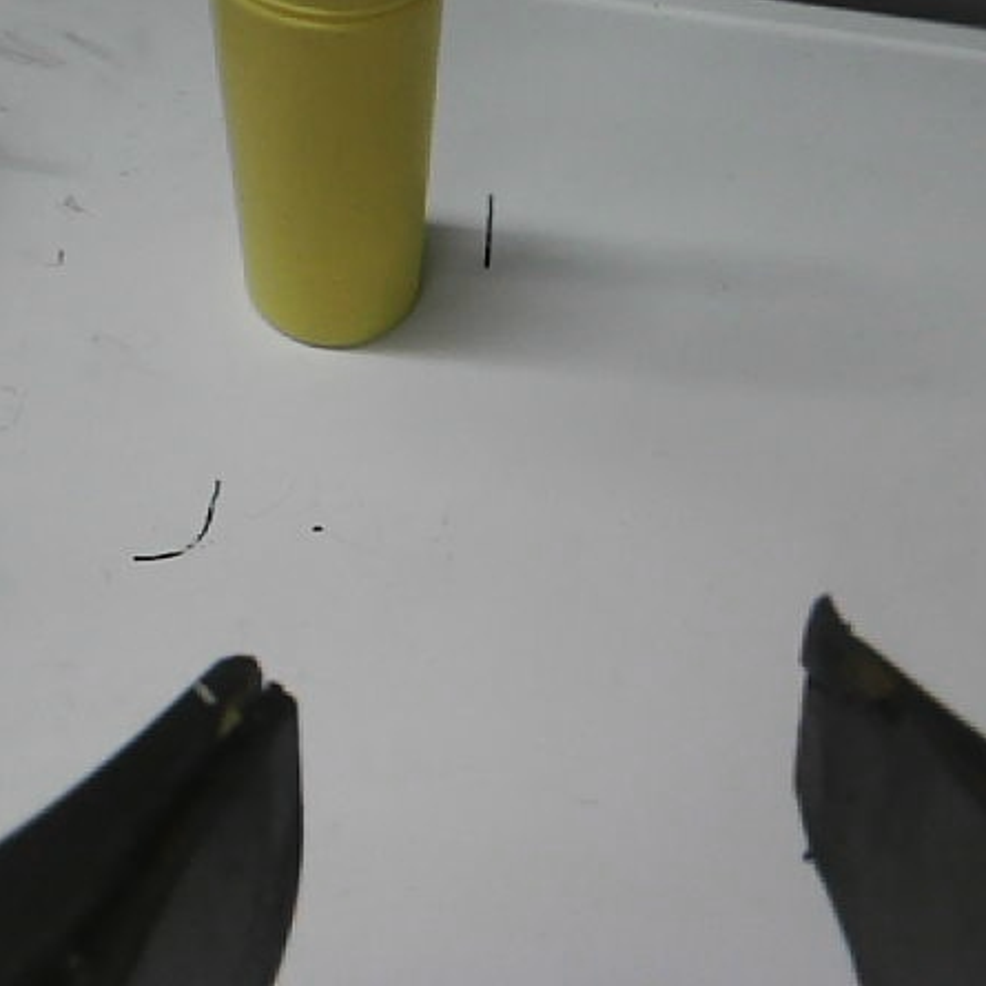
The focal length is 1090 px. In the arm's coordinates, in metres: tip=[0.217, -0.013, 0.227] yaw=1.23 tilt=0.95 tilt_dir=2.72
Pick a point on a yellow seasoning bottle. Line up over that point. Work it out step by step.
Yellow seasoning bottle: pixel (329, 9)
Spot straight below the gripper: below the picture
Error right in the picture: about -0.044 m
Error up in the picture: about 0.199 m
Picture right, in the arm's axes = (cos(yaw), sin(yaw)) = (cos(1.23), sin(1.23)) = (0.334, 0.942)
Picture up, in the arm's axes = (-sin(yaw), cos(yaw)) = (-0.942, 0.334)
Move = error right * picture right + error up * picture up = -0.044 * (0.334, 0.942) + 0.199 * (-0.942, 0.334) = (-0.202, 0.025) m
New position = tip + move = (0.217, -0.013) + (-0.202, 0.025) = (0.015, 0.012) m
Distance to move = sqrt((-0.202)^2 + 0.025^2) = 0.204 m
Lined up already (within 0.02 m)? 0.204 >= 0.02, so no
